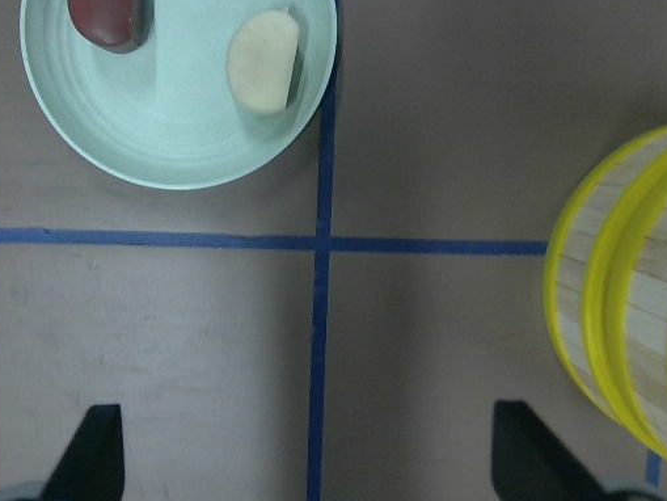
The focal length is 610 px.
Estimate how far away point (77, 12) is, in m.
0.365
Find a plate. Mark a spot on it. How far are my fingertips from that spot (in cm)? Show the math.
Where the fingertips would meet: at (303, 416), depth ≈ 16.0 cm
Plate: at (152, 114), depth ≈ 40.8 cm
Forward = object depth − fingertip depth = 40.8 − 16.0 = 24.8 cm
Right of the fingertips ≈ -8.3 cm
Down from the fingertips ≈ -11.3 cm
Distance = √(forward² + right² + down²) = √(24.8² + (-8.3)² + (-11.3)²) = 28.5 cm
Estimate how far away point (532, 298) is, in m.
0.418
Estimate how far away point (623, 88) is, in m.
0.405
